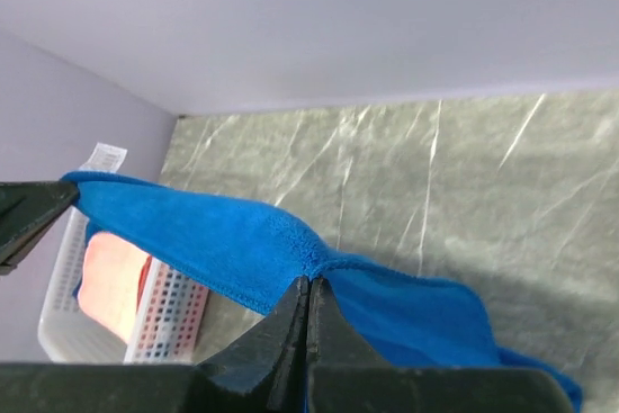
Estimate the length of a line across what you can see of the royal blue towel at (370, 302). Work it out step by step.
Real size ≈ 39.8 cm
Opposite edges: (66, 175), (580, 390)
Apparent size = √((580 - 66)² + (390 - 175)²) = 557 px
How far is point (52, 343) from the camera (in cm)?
65.7
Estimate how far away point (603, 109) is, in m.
0.308
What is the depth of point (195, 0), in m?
0.384
